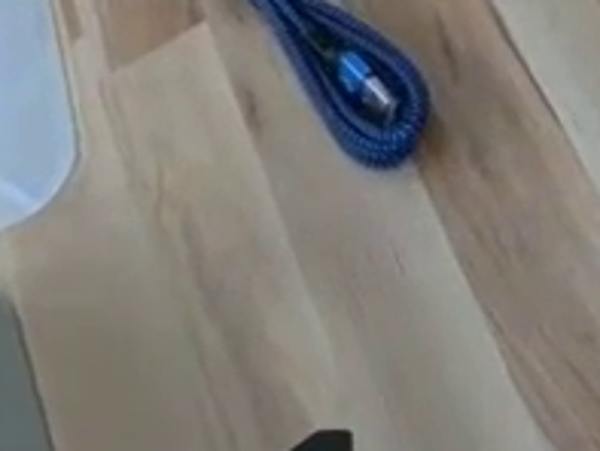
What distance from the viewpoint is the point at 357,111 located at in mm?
305

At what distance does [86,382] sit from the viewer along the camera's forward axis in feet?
1.034

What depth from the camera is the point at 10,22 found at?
15.55 inches

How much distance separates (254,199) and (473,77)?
0.257ft

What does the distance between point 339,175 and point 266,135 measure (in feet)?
0.104

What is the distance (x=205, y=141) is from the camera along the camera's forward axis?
1.103 ft

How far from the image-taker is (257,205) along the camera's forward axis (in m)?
0.318

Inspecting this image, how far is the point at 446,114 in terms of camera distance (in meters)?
0.304

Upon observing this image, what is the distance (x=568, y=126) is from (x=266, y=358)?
0.366 feet

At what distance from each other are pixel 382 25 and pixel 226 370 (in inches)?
4.80

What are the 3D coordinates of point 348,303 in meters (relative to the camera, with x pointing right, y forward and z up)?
(0.015, 0.290, -0.023)

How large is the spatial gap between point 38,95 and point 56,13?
0.117 feet

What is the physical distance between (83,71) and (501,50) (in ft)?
0.499

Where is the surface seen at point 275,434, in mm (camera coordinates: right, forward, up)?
(-6, 282, -60)

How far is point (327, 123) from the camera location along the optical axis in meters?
0.314

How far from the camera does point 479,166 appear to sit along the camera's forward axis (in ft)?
0.957

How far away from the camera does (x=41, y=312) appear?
334 mm

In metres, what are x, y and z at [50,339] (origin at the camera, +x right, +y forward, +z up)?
(-0.078, 0.327, -0.037)
